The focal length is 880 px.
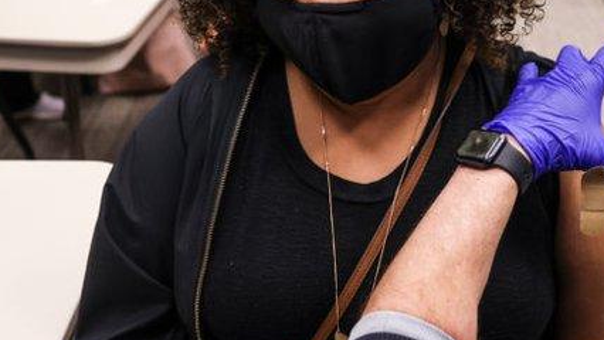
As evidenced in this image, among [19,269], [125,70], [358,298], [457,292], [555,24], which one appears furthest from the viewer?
[555,24]

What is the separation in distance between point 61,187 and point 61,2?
0.78m

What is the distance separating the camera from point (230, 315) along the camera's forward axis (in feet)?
3.61

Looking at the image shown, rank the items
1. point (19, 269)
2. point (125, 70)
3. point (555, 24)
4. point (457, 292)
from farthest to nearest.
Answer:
1. point (555, 24)
2. point (125, 70)
3. point (19, 269)
4. point (457, 292)

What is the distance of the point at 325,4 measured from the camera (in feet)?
3.47

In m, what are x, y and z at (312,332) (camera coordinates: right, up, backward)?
(0.02, -0.20, -1.10)

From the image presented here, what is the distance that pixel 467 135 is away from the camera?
1.08 metres

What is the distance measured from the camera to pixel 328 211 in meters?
1.09

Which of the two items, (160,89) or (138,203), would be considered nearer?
(138,203)

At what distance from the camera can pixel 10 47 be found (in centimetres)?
197

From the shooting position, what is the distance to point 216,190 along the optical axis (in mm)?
1097

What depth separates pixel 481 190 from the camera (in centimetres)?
90

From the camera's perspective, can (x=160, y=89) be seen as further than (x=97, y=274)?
Yes

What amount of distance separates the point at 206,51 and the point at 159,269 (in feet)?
0.99

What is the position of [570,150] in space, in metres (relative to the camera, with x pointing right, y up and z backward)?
(0.31, 0.02, -0.99)

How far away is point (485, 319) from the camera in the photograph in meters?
1.06

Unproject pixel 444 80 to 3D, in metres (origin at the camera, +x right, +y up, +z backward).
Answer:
(0.19, 0.12, -1.16)

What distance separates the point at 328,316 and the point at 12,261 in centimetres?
49

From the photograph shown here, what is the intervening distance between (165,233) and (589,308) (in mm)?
559

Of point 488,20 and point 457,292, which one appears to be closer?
point 457,292

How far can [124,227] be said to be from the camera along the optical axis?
3.75 ft

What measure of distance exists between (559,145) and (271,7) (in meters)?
0.40

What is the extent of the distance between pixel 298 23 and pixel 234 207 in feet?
0.78
